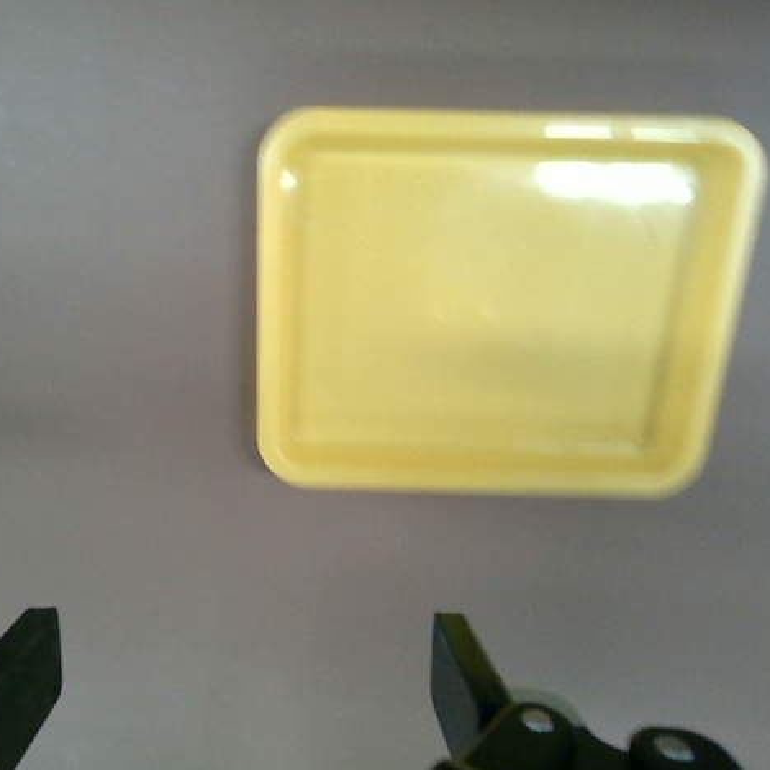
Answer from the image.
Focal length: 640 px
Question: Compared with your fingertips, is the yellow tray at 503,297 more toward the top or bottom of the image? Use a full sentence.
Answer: The yellow tray at 503,297 is nearer the top of the image than the fingertips.

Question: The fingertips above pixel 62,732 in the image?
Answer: Yes.

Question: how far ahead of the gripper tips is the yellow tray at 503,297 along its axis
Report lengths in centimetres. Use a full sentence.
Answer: Only counting the approach direction, the yellow tray at 503,297 is forward of the fingertip plane by 31.8 cm.

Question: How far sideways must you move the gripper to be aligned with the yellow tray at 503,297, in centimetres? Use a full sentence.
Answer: Lining my fingers up with the yellow tray at 503,297 takes a sideways move of 16.9 cm right.

